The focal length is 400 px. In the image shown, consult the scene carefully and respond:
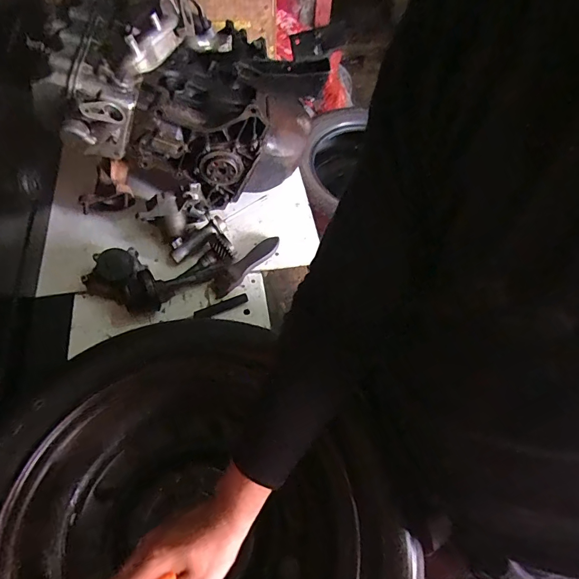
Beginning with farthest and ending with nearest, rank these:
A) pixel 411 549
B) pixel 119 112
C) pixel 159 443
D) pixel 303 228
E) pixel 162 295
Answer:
pixel 303 228, pixel 162 295, pixel 119 112, pixel 159 443, pixel 411 549

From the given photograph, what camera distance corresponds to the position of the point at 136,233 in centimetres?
86.6

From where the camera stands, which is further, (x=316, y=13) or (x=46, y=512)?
(x=316, y=13)

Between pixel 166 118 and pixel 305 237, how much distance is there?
351 mm

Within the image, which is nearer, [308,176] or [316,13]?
[308,176]

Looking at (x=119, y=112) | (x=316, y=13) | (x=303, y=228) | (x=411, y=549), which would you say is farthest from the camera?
(x=316, y=13)

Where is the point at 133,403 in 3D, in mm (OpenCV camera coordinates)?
(-207, 152, 538)

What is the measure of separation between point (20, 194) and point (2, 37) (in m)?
0.342

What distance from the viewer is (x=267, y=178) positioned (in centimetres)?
85.0

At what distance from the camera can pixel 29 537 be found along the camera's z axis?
0.461 meters

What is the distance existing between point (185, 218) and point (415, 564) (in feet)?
2.280

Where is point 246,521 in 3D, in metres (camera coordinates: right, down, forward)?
(-0.045, 0.241, 0.420)

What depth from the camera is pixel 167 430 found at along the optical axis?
58.1 cm

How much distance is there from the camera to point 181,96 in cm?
74.5

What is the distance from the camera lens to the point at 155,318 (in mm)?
771

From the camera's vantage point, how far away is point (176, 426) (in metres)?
0.584

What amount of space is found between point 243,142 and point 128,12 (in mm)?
303

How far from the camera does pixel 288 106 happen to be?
0.811 metres

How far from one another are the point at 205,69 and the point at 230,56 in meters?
0.063

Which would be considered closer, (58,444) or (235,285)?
(58,444)

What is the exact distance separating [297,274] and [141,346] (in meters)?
0.379

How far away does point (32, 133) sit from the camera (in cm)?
73.3

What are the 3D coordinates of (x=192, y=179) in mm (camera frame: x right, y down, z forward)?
(-197, -225, 825)
